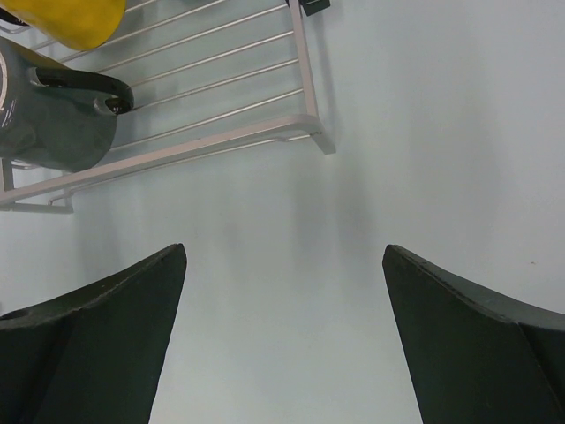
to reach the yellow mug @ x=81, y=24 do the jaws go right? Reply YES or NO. NO
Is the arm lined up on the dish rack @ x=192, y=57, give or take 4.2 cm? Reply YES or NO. NO
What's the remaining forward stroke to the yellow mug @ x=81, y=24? 22.7 cm
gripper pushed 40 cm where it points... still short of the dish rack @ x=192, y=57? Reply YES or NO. NO
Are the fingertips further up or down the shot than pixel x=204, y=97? down
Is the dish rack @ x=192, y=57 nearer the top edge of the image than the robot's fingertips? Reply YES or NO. YES
